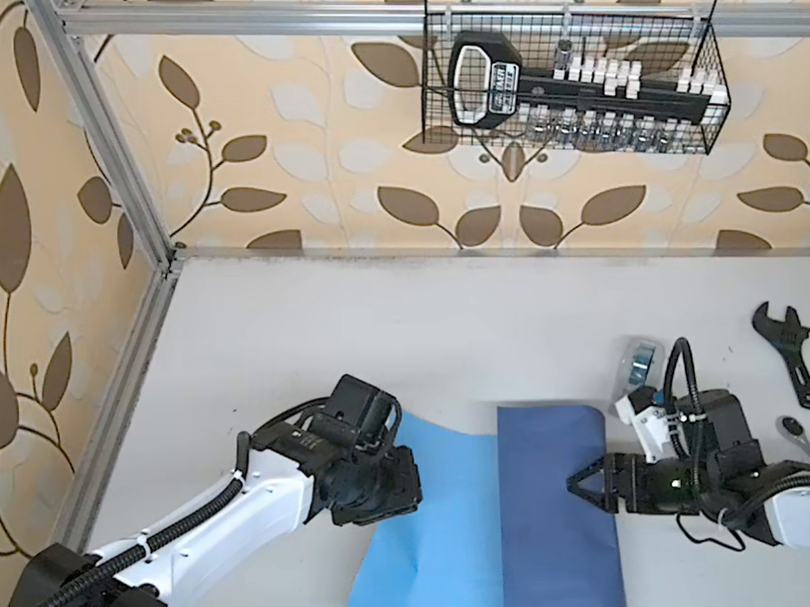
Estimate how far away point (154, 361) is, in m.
1.10
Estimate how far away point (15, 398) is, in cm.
89.2
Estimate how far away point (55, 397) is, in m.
0.97
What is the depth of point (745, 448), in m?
0.74
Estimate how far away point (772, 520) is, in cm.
65.6
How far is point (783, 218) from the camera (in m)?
1.21
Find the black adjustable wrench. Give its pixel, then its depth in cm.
(787, 333), 111.0 cm
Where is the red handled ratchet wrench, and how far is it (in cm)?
(790, 426), 100.2 cm
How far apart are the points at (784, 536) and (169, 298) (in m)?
0.96
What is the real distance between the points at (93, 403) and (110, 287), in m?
0.18
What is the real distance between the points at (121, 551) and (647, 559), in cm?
64.3
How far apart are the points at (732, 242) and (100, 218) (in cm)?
101.1
